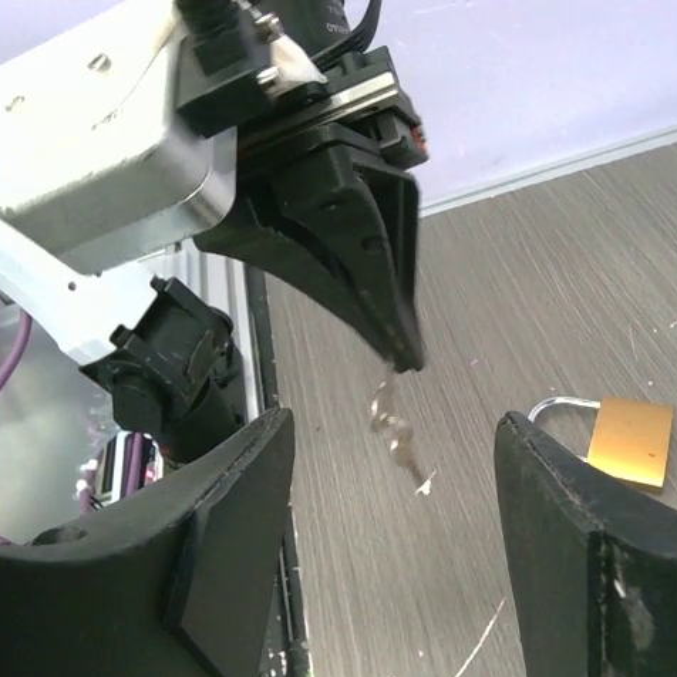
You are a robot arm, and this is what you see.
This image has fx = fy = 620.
[INFO] the brass padlock at <633, 423> offset left or right: Right 7 inches
[INFO] depth of the brass padlock at <633, 423>: 17 inches
